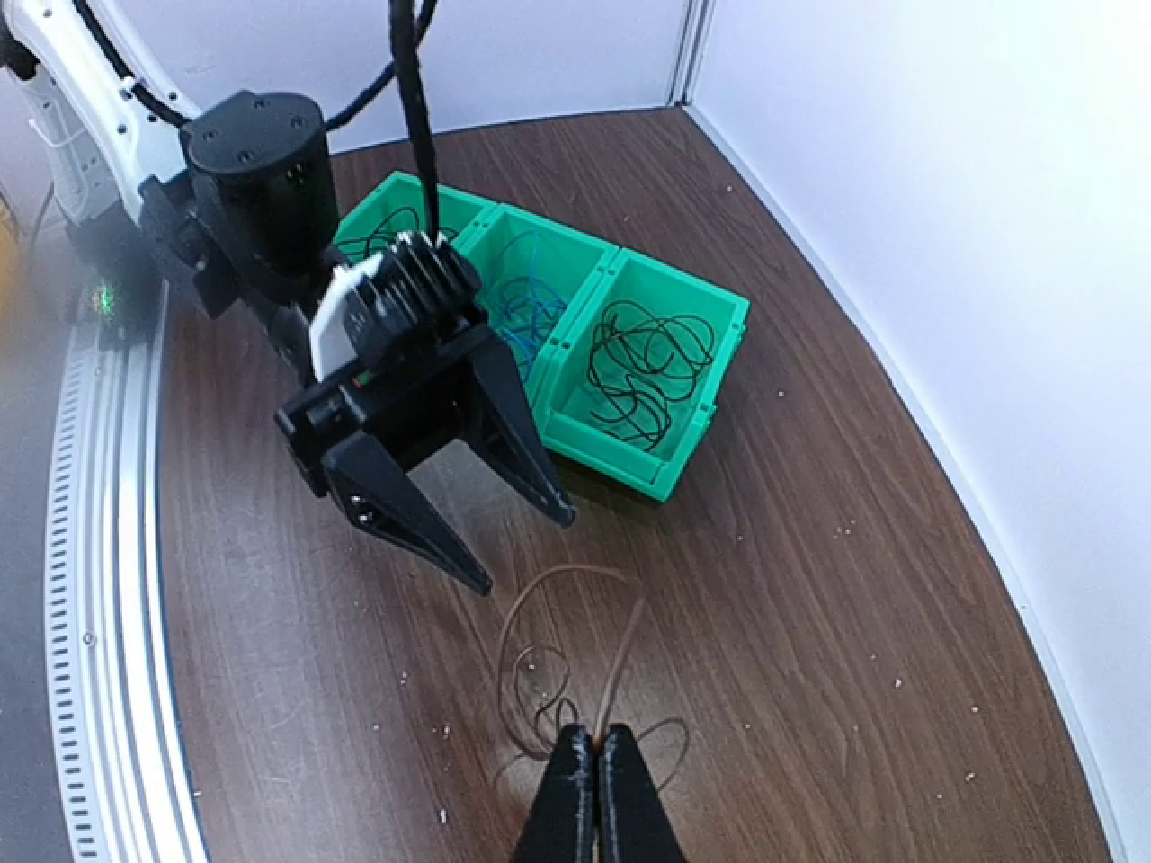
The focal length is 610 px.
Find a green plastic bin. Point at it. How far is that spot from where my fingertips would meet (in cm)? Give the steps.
Where the fingertips would meet: pixel (594, 754), depth: about 9.2 cm
Green plastic bin: pixel (614, 459), depth: about 45.6 cm
Ahead = object depth - fingertip depth = 45.6 - 9.2 = 36.4 cm
Right of the fingertips: about 2.1 cm
Down from the fingertips: about -3.1 cm
Straight-line distance = sqrt(ahead^2 + right^2 + down^2) = sqrt(36.4^2 + 2.1^2 + (-3.1)^2) = 36.6 cm
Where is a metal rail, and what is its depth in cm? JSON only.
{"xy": [126, 790], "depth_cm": 31.0}
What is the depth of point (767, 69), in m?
0.65
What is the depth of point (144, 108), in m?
0.23
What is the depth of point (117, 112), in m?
0.22
